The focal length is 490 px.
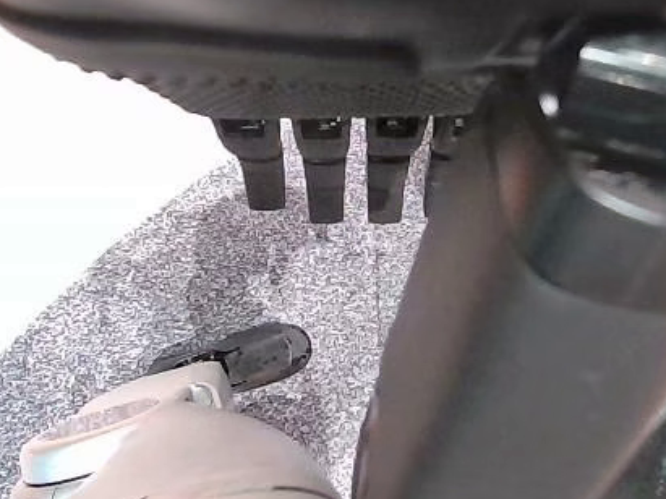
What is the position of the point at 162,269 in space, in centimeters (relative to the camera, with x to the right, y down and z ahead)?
(-19.1, 2.2, 56.0)

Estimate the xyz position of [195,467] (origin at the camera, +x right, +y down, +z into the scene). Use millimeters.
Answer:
(-42, 67, 154)

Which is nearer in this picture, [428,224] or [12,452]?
[428,224]

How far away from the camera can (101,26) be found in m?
0.06

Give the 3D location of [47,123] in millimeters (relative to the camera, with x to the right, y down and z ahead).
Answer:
(-320, -142, 558)

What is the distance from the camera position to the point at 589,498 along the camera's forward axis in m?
0.07

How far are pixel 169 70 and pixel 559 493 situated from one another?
7.9cm

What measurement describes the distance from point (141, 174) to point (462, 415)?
22.46 inches

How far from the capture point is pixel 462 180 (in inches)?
2.38

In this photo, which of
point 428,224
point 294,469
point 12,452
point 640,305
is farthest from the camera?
point 12,452

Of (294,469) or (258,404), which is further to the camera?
(258,404)

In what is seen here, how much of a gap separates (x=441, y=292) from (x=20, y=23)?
0.06 metres

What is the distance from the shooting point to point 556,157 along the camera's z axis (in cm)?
4.8

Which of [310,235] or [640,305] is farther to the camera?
[310,235]

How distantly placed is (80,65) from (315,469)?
0.460ft

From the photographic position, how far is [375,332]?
23.38 inches

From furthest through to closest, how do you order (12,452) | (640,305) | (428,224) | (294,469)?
(12,452)
(294,469)
(428,224)
(640,305)

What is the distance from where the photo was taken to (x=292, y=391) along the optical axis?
1.873 ft

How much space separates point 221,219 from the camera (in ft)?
1.90

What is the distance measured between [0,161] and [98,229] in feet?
0.41

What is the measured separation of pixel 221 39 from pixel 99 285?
0.55 m

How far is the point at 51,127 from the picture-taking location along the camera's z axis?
55.8 centimetres

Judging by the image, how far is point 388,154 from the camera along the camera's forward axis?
0.492 feet
